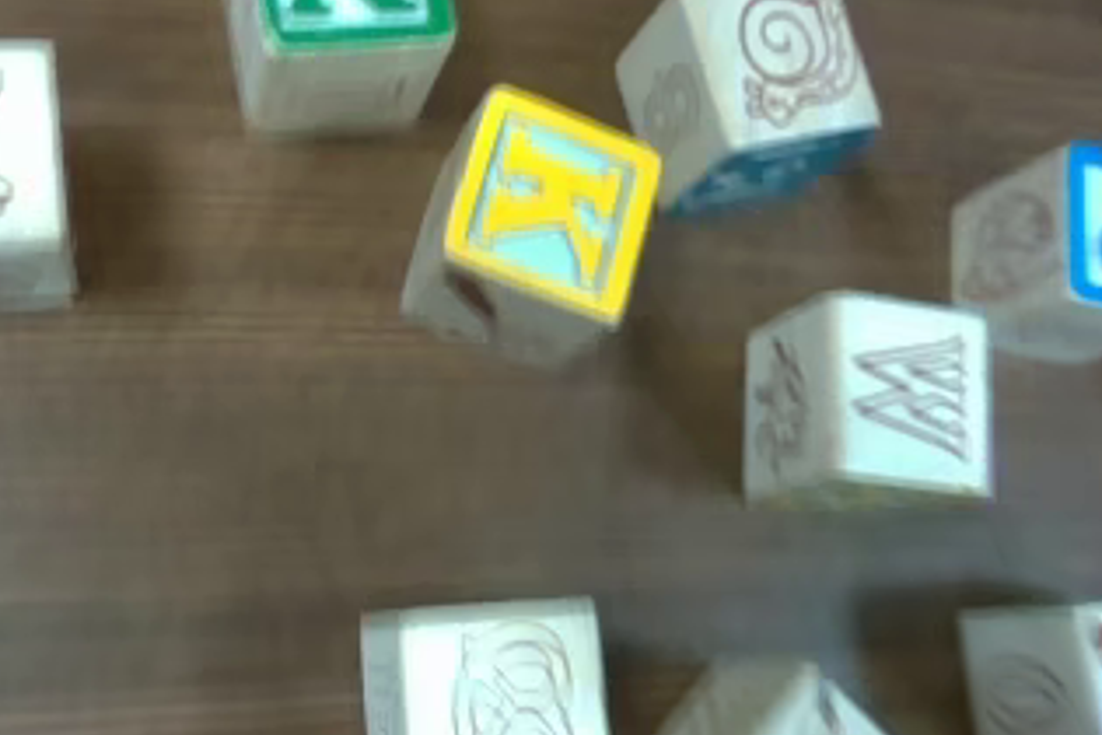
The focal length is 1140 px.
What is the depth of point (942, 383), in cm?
18.4
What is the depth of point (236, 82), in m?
0.197
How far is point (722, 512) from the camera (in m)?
0.205
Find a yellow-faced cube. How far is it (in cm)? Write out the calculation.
Position in the image: (540, 211)
Endpoints: (497, 348), (576, 113)
Size in pixels = √((576 − 497)² + (348 − 113)²) = 248 px
Actual size ≈ 4.0 cm
Depth = focal length × actual size ÷ size in pixels = 1140 × 4.0 ÷ 248 = 18.4 cm
